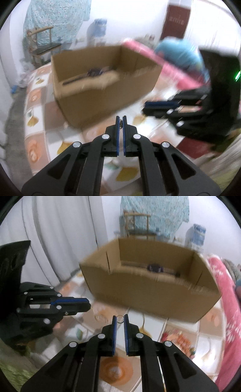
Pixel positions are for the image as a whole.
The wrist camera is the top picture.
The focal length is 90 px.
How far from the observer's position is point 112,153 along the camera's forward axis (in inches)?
2.61

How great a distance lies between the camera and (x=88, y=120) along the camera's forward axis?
199 millimetres

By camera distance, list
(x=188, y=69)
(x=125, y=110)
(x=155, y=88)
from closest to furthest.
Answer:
1. (x=125, y=110)
2. (x=155, y=88)
3. (x=188, y=69)

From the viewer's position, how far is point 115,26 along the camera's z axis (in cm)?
158.1

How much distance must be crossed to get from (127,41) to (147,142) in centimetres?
82.5

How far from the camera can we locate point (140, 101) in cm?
29.1

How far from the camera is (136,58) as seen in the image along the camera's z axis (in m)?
0.346

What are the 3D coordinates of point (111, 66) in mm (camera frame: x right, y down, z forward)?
(-46, -142, 418)

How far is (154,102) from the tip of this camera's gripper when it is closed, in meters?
0.063

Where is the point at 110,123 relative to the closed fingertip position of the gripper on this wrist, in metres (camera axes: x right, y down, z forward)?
(-0.026, 0.033, 0.092)

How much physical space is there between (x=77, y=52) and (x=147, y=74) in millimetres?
250

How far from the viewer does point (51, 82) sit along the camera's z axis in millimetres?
289

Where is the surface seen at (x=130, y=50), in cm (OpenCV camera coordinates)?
(3.9, -18.8, 35.2)

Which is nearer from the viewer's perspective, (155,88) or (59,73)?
(59,73)

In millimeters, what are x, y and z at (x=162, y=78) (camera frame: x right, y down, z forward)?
(194, -80, 398)

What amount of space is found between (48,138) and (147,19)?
9.456 feet

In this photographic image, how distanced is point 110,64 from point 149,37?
1190 millimetres

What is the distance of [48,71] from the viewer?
0.338 meters

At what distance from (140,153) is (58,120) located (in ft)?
0.744

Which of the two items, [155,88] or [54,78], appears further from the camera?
[155,88]

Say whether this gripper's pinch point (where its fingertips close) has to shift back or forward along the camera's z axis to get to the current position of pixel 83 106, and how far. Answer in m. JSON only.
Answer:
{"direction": "forward", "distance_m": 0.028}

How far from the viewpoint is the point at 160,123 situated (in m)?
0.241

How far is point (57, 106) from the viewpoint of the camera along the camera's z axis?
0.226 meters

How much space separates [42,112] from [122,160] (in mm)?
252

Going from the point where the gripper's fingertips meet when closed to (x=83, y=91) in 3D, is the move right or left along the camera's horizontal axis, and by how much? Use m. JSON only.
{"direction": "left", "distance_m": 0.059}

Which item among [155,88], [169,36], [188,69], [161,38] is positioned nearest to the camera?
[155,88]

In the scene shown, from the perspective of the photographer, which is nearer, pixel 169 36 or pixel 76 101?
pixel 76 101
